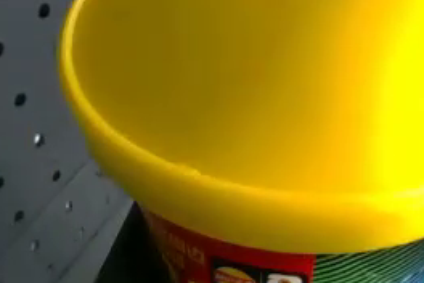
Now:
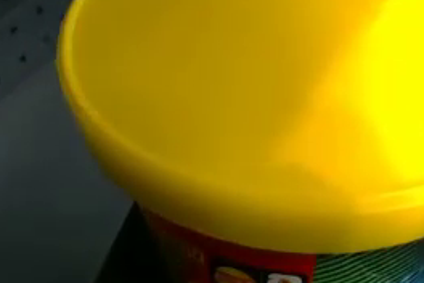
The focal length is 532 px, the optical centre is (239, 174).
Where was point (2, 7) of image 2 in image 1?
hidden
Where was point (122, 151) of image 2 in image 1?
on the gripper
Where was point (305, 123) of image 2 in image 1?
moved
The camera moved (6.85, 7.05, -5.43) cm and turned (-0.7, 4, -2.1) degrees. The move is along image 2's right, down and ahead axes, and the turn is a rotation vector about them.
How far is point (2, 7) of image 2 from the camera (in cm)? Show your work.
Same point in image 1: hidden, so can't triangulate
Depth by eye ≈ 35.2 cm
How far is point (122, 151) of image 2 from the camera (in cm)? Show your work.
Same point in image 1: it moves with the camera, so can't triangulate
Depth by eye ≈ 6.9 cm
